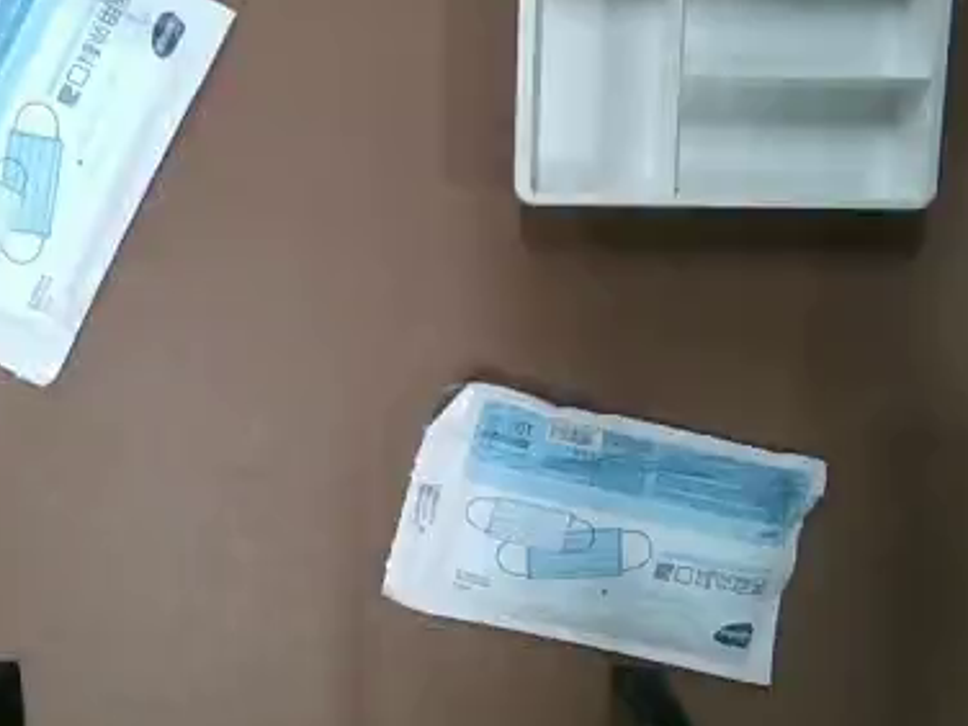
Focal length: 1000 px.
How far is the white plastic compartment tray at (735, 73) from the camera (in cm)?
55.1
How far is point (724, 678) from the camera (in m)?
0.621
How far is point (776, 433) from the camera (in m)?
0.603
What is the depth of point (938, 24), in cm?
54.4
